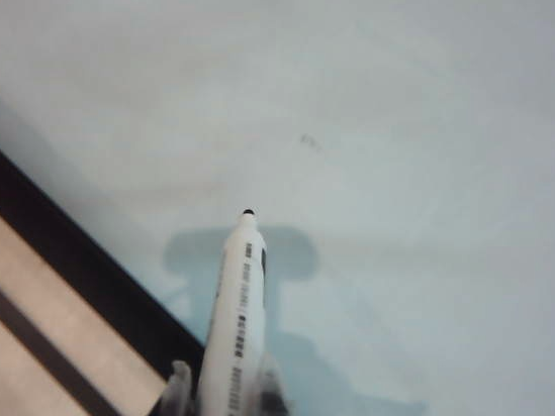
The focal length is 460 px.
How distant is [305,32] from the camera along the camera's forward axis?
31.2cm

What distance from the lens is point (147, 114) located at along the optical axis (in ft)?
0.999

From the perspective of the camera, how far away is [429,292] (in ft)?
0.809

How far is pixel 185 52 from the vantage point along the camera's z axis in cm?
31.9

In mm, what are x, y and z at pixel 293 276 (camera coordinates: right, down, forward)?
(9, 38, 255)

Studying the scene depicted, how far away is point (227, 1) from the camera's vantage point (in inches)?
12.82

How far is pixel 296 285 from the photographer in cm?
25.4

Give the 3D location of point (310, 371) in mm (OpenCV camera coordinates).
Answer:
(18, 87, 246)

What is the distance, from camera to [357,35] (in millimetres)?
310

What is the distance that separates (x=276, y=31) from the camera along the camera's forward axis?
1.024ft

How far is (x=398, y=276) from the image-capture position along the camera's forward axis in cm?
25.0

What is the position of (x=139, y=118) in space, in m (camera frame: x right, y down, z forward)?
(-0.092, -0.060, 0.305)
